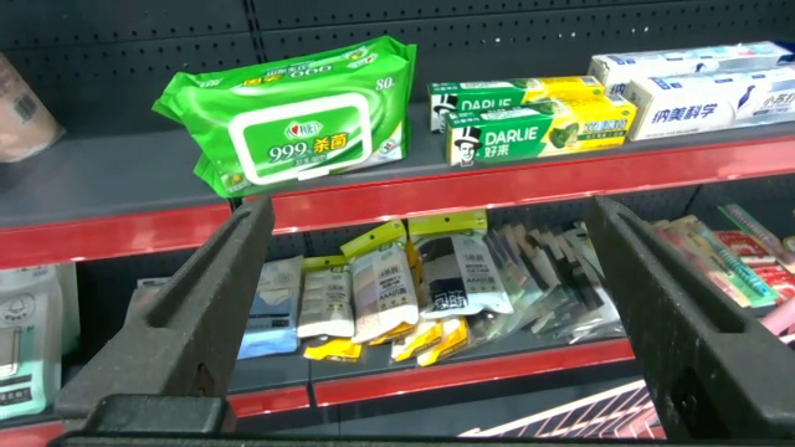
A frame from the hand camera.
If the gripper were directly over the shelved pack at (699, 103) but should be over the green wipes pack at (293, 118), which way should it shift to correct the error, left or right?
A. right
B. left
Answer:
B.
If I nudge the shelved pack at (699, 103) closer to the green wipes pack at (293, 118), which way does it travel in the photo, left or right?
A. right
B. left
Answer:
B.
